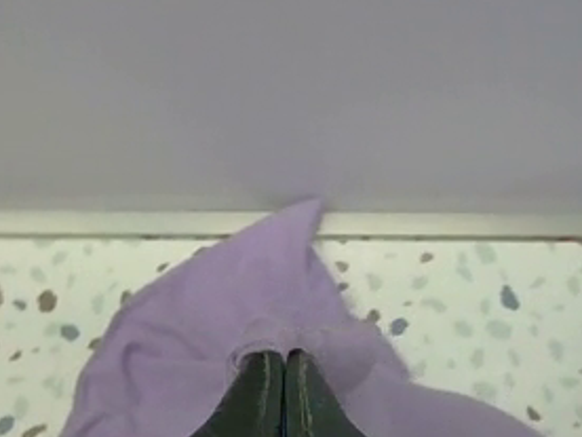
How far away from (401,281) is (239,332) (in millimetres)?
132

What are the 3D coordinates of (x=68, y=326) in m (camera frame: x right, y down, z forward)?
(-0.167, 0.081, 0.620)

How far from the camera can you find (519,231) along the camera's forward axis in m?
0.667

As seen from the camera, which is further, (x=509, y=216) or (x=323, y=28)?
(x=509, y=216)

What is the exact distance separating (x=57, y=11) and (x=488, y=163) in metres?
0.328

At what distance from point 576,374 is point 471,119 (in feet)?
0.662

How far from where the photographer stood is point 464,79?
21.85 inches

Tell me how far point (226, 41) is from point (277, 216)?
0.181m

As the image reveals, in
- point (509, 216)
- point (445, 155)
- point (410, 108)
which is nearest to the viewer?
point (410, 108)

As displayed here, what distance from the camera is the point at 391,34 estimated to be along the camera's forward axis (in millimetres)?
521

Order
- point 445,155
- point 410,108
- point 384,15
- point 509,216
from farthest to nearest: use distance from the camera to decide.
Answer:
point 509,216, point 445,155, point 410,108, point 384,15

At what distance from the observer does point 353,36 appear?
1.714 feet

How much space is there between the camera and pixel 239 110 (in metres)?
0.584

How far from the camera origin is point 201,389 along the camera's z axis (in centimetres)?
59.5

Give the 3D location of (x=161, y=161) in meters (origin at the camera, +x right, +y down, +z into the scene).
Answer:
(-0.098, -0.042, 0.633)

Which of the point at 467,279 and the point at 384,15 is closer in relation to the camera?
the point at 384,15

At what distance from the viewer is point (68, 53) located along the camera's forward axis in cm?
53.6

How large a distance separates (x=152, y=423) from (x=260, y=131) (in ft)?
0.725

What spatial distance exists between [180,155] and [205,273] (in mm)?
92

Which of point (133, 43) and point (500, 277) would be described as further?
point (500, 277)

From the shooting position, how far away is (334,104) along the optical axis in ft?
1.892

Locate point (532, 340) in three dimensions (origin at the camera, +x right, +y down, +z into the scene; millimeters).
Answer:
(180, 92, 615)

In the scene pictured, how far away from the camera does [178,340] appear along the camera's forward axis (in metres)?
0.614
